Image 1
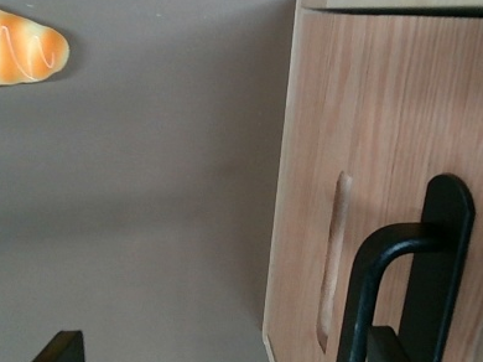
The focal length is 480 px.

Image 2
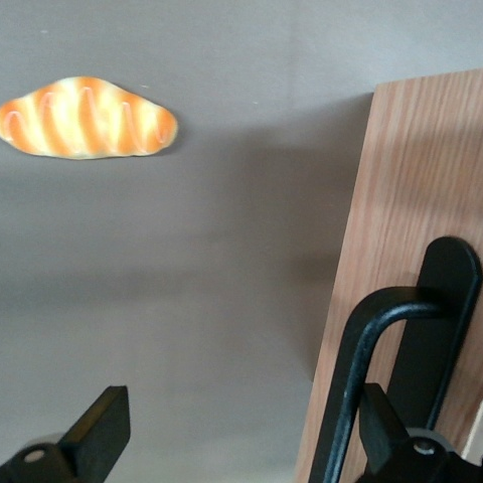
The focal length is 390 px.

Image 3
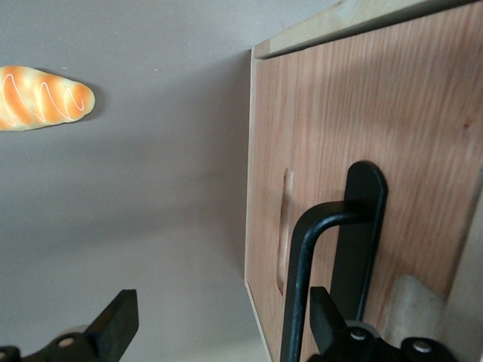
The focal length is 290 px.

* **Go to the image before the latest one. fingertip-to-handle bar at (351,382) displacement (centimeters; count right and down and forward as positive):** 5, 0, 0
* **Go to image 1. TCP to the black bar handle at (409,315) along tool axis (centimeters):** 4
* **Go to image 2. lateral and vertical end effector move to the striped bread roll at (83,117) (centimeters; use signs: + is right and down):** -13, -13
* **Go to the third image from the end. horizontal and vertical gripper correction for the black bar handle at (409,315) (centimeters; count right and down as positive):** 8, 2
